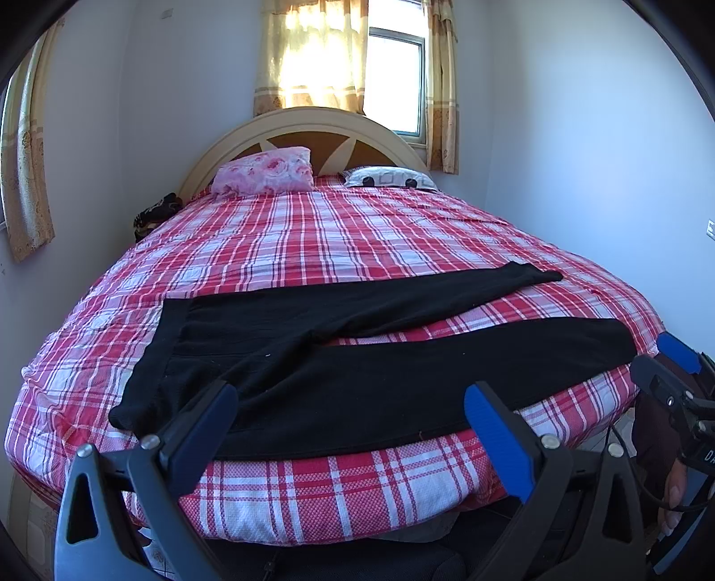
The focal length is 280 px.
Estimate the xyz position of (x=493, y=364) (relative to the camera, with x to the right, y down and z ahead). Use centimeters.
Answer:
(18.4, 7.6, 31.1)

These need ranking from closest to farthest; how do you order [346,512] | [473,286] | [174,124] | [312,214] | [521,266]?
1. [346,512]
2. [473,286]
3. [521,266]
4. [312,214]
5. [174,124]

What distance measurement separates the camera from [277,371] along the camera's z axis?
0.991 ft

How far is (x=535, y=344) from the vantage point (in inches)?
13.02

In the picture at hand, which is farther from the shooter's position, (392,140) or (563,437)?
(392,140)

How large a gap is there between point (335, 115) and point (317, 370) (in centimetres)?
183.5

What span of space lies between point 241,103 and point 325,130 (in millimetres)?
643

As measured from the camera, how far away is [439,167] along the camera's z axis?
1860mm

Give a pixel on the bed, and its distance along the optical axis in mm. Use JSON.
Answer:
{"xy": [340, 233], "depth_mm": 756}

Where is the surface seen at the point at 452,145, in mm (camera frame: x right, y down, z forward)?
(774, -1206, 1717)

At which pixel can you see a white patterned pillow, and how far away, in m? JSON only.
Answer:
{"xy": [389, 178], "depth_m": 1.518}

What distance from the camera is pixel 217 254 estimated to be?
0.607 m

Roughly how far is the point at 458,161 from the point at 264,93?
155.7 centimetres

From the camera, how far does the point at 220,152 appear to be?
1.502 meters

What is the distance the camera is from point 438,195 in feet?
4.747

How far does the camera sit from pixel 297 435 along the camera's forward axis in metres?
0.239

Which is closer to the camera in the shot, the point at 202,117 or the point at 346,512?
the point at 346,512

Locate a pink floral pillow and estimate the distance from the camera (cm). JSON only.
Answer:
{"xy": [264, 172], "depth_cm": 124.2}

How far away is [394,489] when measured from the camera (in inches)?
7.92

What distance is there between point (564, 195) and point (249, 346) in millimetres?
2080
